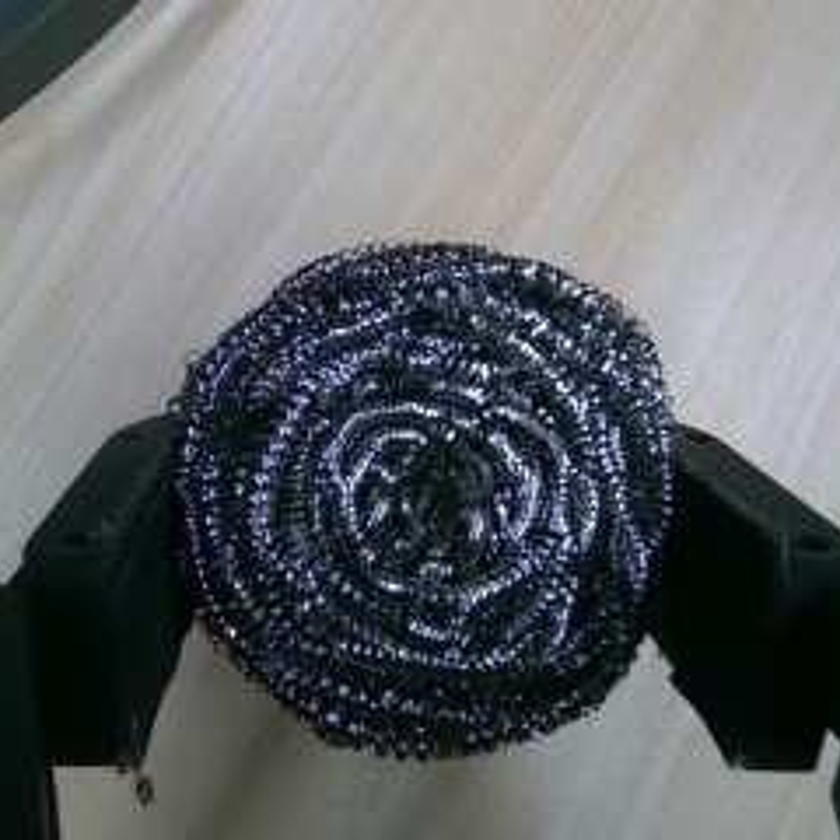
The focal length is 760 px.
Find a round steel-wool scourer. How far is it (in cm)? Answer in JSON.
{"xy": [425, 481], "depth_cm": 8.0}
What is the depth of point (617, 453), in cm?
8.2
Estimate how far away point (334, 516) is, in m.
0.080
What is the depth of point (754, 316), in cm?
14.2
